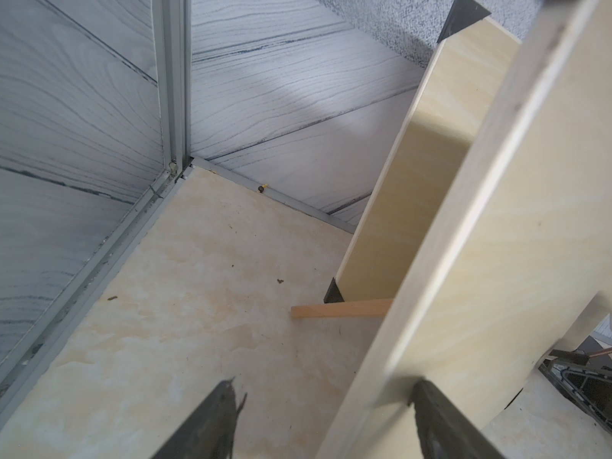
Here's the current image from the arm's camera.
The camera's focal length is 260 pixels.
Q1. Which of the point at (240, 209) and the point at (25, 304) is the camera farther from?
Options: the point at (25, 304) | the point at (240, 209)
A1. the point at (240, 209)

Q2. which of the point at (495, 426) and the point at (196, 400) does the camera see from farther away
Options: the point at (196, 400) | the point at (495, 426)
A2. the point at (495, 426)

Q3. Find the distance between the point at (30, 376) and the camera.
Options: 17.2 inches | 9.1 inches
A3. 9.1 inches

